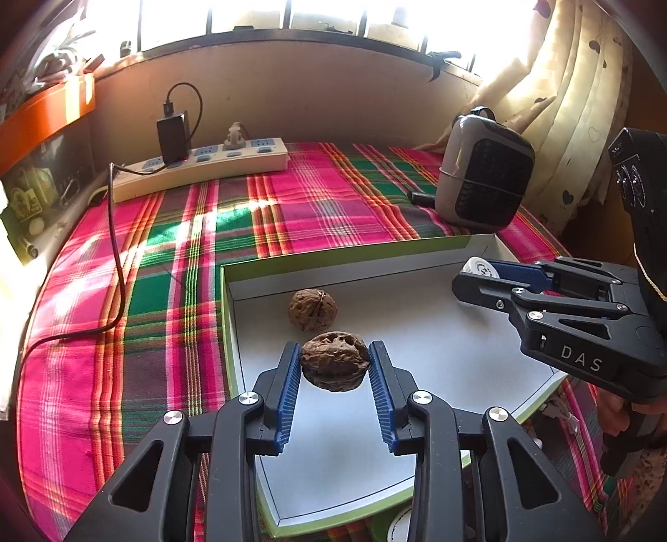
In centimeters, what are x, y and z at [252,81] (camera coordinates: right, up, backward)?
(-14.2, 35.3, -33.0)

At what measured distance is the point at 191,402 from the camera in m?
0.121

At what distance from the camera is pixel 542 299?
93 millimetres

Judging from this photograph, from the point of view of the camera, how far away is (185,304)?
0.163m

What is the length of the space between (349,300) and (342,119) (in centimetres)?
40.6

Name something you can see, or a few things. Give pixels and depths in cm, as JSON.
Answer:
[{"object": "brown walnut", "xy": [334, 365], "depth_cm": 10.6}, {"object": "cream power strip", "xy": [200, 167], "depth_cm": 26.8}, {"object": "bottle", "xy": [482, 267], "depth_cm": 15.2}]

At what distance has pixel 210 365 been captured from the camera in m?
0.139

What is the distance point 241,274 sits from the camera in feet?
0.504

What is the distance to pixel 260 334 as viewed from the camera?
0.156 m

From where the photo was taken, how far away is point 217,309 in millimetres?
165

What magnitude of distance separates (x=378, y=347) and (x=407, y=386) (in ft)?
0.093

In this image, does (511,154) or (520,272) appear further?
(511,154)

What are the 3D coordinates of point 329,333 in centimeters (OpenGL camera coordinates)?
(-0.2, -2.3, -11.7)

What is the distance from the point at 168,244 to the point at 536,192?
84.8 centimetres

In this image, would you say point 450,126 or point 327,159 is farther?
point 450,126

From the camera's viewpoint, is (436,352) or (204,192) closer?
(436,352)

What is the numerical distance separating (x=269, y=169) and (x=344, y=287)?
0.686 feet

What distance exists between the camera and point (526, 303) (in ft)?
0.325
